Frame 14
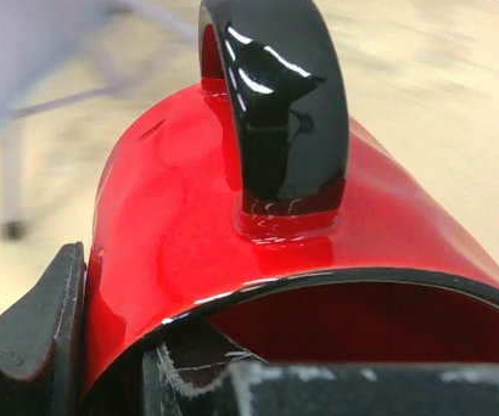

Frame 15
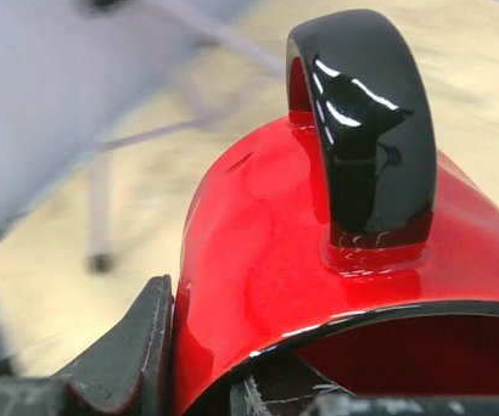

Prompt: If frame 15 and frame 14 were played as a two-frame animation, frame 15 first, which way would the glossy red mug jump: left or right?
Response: Left

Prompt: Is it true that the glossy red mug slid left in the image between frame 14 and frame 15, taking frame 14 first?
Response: No

